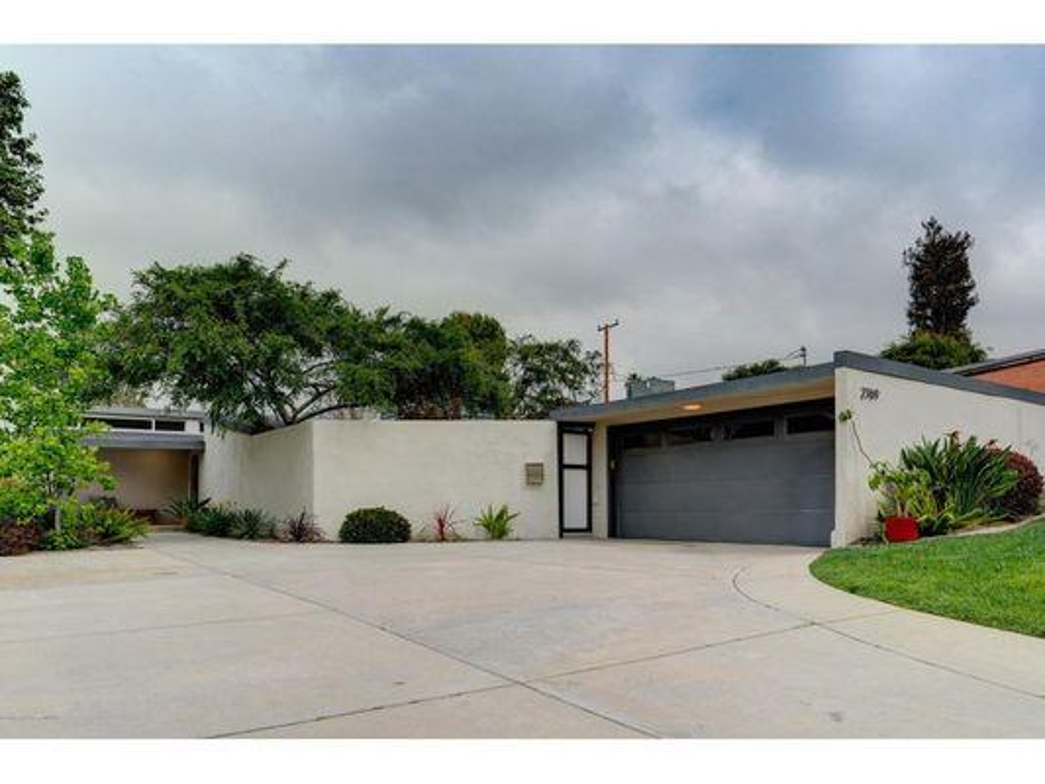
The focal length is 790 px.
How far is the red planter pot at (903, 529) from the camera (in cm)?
1003.9
